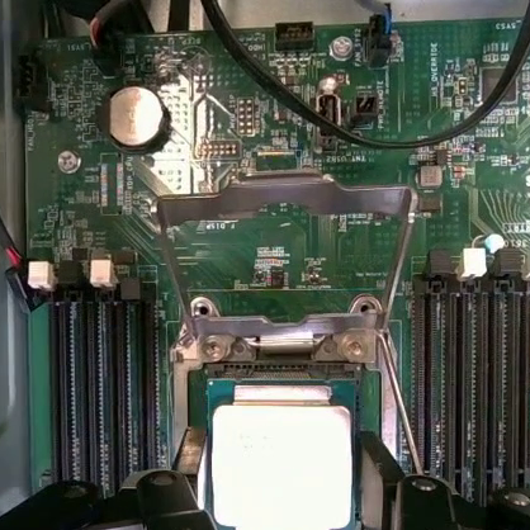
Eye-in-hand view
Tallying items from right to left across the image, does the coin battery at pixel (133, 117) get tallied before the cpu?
no
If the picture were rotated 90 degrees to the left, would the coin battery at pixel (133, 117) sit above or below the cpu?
below
